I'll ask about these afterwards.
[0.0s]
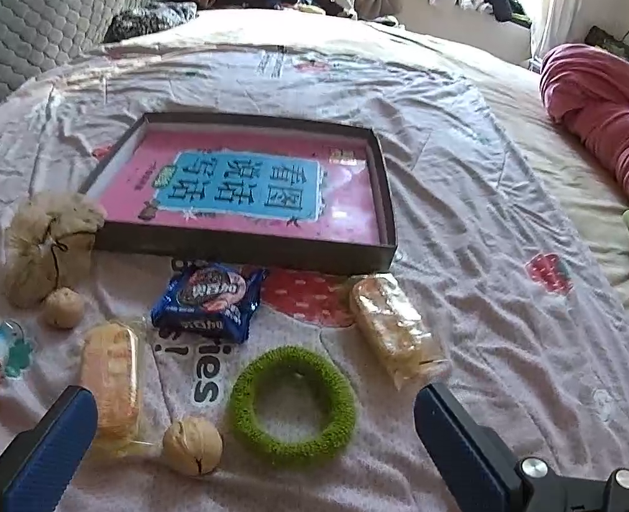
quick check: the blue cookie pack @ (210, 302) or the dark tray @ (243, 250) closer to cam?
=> the blue cookie pack
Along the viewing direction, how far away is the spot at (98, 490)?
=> 0.16 m
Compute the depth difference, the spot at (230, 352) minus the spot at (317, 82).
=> -0.39 m
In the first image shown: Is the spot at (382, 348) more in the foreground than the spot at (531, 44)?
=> yes
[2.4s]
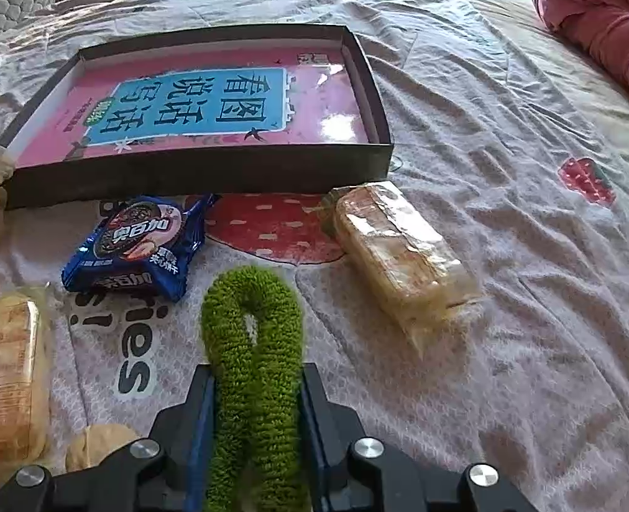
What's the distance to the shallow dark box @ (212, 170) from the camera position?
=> 0.22 m
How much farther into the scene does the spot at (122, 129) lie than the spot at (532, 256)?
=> 0.07 m
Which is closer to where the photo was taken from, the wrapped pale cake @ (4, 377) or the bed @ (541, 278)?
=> the wrapped pale cake
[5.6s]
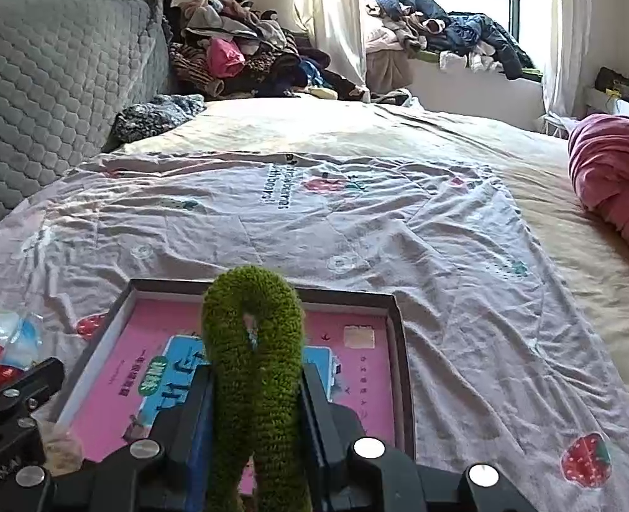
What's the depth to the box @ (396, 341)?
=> 0.37 m
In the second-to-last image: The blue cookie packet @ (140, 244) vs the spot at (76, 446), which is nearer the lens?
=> the spot at (76, 446)
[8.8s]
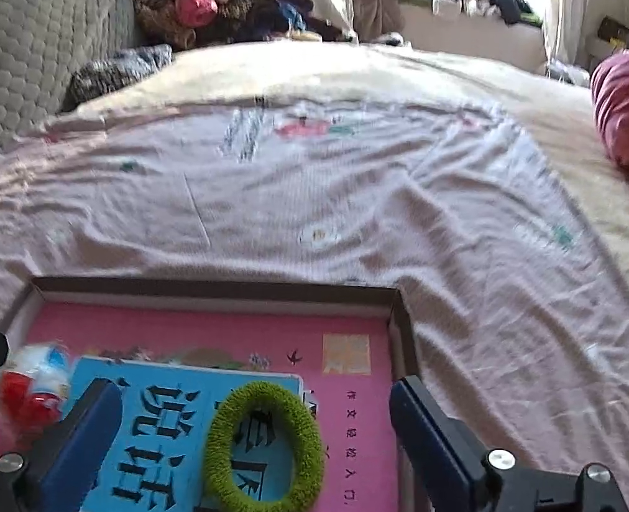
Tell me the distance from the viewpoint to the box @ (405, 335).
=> 0.24 m
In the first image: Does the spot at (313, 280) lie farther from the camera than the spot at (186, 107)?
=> no
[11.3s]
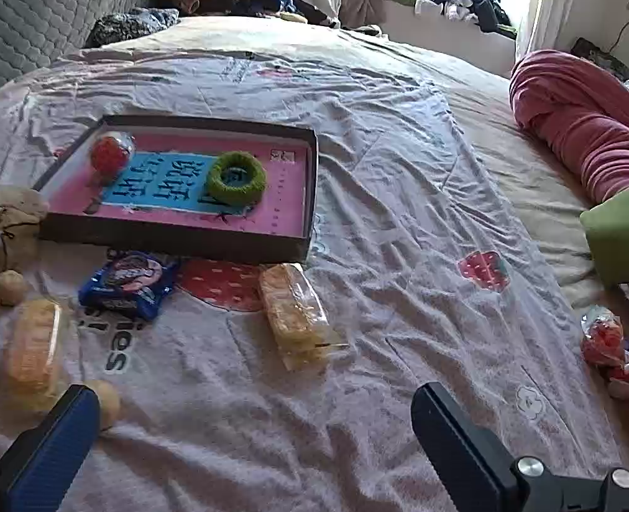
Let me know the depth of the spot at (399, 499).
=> 0.19 m
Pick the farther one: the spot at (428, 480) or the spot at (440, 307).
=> the spot at (440, 307)
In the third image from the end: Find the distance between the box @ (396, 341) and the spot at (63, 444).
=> 0.32 m
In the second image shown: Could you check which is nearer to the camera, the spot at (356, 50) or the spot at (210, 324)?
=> the spot at (210, 324)
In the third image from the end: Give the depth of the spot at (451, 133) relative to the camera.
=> 1.15 m
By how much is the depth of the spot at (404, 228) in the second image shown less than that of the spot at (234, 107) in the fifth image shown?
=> 0.39 m
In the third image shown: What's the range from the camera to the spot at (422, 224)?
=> 0.58 m
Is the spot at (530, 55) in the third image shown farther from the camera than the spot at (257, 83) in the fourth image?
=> yes
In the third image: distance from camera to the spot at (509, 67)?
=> 2.25 m
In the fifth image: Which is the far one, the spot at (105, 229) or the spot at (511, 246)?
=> the spot at (511, 246)
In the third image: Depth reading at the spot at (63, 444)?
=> 0.22 m
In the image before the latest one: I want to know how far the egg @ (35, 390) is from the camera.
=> 0.17 m
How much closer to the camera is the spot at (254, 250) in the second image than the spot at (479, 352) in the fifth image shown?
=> 0.09 m
